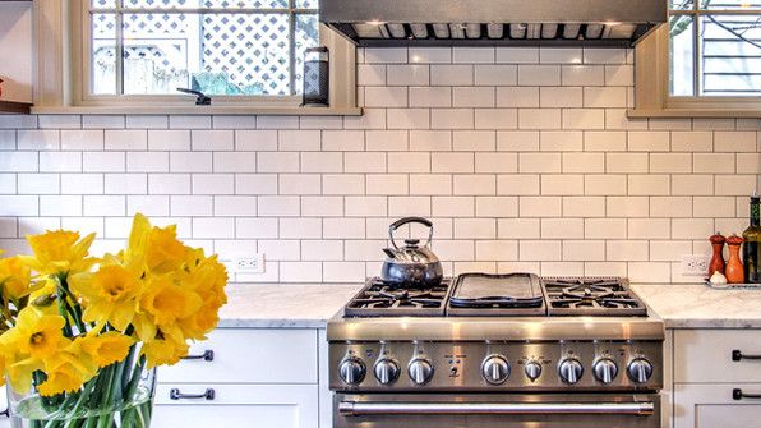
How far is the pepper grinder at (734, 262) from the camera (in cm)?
281.4
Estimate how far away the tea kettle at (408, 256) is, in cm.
264.3
